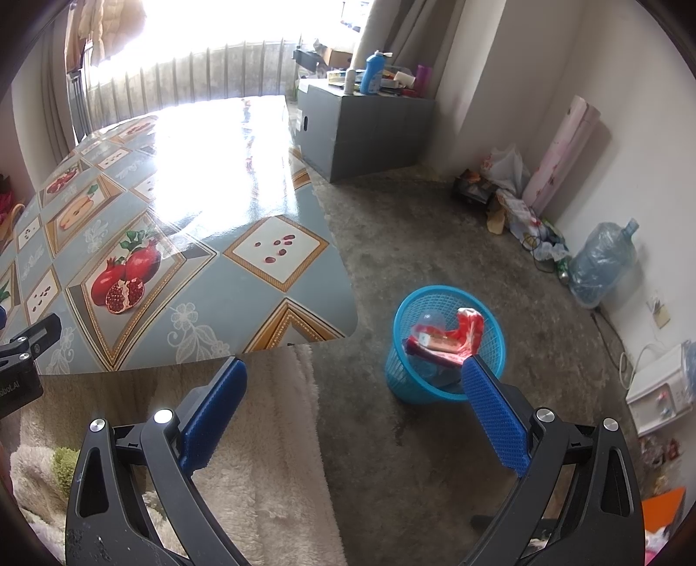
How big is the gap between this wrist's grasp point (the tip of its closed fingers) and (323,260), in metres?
0.108

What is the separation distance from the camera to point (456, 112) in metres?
1.037

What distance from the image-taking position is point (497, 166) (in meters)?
1.157

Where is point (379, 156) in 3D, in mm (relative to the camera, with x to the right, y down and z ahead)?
(106, -598, 1129)

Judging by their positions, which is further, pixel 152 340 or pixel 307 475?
pixel 307 475

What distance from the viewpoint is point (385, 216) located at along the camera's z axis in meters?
1.014

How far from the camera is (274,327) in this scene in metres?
0.172

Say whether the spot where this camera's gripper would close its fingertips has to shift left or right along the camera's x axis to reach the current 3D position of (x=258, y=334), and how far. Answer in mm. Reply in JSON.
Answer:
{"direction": "left", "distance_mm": 66}

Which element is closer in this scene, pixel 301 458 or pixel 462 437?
pixel 301 458

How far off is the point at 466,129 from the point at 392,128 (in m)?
0.375

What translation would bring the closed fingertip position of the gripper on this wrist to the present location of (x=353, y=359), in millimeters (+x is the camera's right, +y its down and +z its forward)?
(-8, 146, 527)

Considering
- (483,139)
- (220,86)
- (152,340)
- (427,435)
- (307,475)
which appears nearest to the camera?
(152,340)

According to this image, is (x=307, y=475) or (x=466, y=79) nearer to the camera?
(x=307, y=475)

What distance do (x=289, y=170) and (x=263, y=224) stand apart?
0.102 m

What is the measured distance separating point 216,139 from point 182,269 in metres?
0.259

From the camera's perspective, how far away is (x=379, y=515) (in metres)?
0.432

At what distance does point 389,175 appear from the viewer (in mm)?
1218

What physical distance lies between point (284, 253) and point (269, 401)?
0.127m

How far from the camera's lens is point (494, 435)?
2.97 inches

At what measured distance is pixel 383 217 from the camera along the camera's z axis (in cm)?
100.4

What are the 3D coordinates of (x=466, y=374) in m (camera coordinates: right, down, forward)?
(0.048, 0.038, 0.105)

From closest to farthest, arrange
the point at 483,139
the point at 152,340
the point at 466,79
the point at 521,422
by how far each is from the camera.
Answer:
the point at 521,422 < the point at 152,340 < the point at 466,79 < the point at 483,139

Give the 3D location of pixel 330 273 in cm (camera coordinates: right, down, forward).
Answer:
(-2.0, -1.0, 21.0)

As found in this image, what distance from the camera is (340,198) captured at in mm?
1037

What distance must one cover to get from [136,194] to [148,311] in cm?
18.7

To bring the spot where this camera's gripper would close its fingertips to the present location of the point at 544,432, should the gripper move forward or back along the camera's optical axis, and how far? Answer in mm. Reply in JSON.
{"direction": "back", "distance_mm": 74}

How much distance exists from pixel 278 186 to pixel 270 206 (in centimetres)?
3.5
